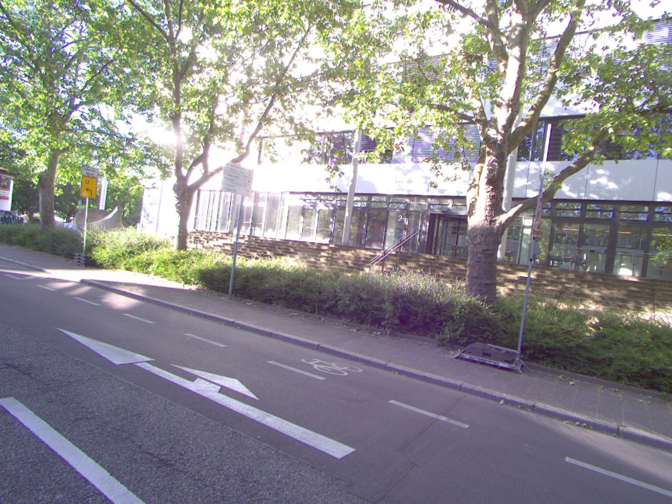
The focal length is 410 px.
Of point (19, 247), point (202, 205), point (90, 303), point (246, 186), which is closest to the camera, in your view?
point (90, 303)

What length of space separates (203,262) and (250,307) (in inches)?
141

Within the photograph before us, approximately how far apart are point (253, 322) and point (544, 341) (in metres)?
5.74

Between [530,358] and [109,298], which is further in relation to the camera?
[109,298]

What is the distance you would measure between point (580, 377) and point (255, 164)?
26595 mm

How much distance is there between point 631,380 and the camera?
6.50 m

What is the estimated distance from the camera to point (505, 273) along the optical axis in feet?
49.9

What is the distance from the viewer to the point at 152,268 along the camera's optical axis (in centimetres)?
1386

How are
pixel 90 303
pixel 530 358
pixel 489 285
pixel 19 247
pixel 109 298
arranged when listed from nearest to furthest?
1. pixel 530 358
2. pixel 489 285
3. pixel 90 303
4. pixel 109 298
5. pixel 19 247

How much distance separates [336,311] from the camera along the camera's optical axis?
9774 millimetres

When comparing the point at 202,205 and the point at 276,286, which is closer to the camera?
the point at 276,286

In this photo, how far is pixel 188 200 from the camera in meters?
14.7

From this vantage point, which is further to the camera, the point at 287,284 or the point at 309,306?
the point at 287,284

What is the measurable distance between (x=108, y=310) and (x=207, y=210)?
82.9 feet

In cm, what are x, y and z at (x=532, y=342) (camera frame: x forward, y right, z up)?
(734, 357, -158)

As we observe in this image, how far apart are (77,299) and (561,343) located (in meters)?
9.94

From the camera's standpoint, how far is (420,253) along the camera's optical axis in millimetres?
18113

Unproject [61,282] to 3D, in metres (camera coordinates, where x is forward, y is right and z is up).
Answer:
(11.84, -7.60, -0.82)

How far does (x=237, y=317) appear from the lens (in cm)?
917

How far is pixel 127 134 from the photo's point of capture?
21011mm

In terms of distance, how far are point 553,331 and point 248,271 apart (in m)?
8.03

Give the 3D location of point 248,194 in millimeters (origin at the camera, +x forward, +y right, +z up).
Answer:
(11520, -2379, 1518)

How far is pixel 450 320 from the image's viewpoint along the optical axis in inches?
322
